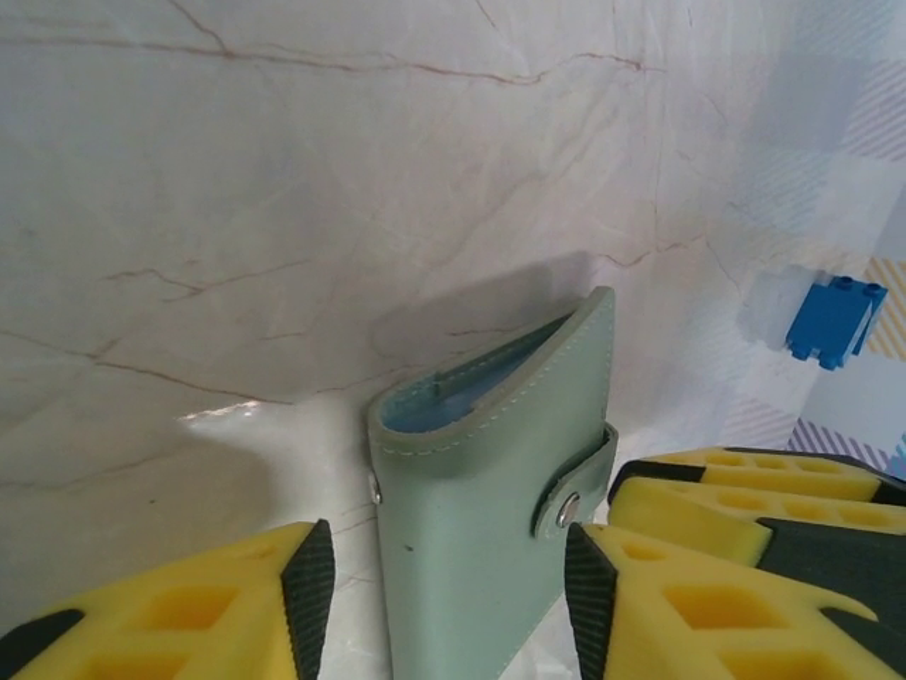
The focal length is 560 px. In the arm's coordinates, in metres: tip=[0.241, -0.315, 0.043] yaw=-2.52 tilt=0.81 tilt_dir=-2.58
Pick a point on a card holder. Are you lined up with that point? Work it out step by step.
Card holder: pixel (476, 510)
Where the gripper would land if it went straight down: (398, 514)
Offset right in the image ~ 0.016 m
Offset up in the image ~ -0.008 m
Image right, in the arm's axes = (cos(yaw), sin(yaw)) = (cos(-2.52), sin(-2.52)) = (-0.813, -0.582)
Image up, in the arm's axes = (-sin(yaw), cos(yaw)) = (0.582, -0.813)
Move = offset right * image right + offset up * image up = 0.016 * (-0.813, -0.582) + (-0.008) * (0.582, -0.813) = (-0.018, -0.003) m
Target = tip + move = (0.241, -0.315) + (-0.018, -0.003) = (0.223, -0.318) m
Distance to move = sqrt((-0.018)**2 + (-0.003)**2) = 0.018 m
Lined up (within 0.02 m)? 0.018 < 0.02, so yes
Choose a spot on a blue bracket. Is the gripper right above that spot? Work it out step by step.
Blue bracket: pixel (835, 318)
Where the gripper would land if it went straight down: (398, 514)
Offset right in the image ~ 0.334 m
Offset up in the image ~ -0.073 m, ignoring height (the point only appears above the landing spot because of the viewpoint)
Image right, in the arm's axes = (cos(yaw), sin(yaw)) = (cos(-2.52), sin(-2.52)) = (-0.813, -0.582)
Image up, in the arm's axes = (-sin(yaw), cos(yaw)) = (0.582, -0.813)
Move = offset right * image right + offset up * image up = 0.334 * (-0.813, -0.582) + (-0.073) * (0.582, -0.813) = (-0.314, -0.135) m
Target = tip + move = (0.241, -0.315) + (-0.314, -0.135) = (-0.073, -0.450) m
Distance to move = sqrt((-0.314)**2 + (-0.135)**2) = 0.342 m
Lined up (within 0.02 m)? 0.342 >= 0.02, so no
